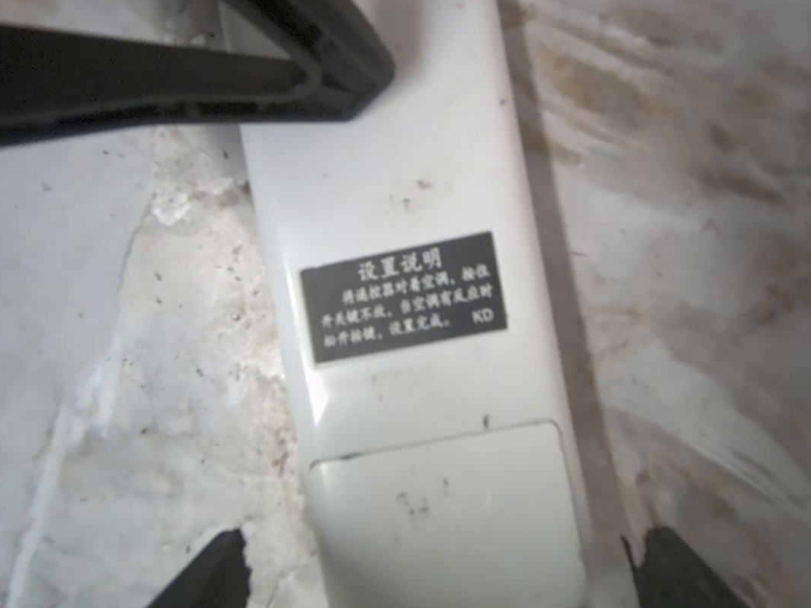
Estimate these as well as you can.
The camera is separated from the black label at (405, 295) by 9 centimetres.
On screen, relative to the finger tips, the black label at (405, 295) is higher.
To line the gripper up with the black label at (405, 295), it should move 1 centimetre left and 4 centimetres up.
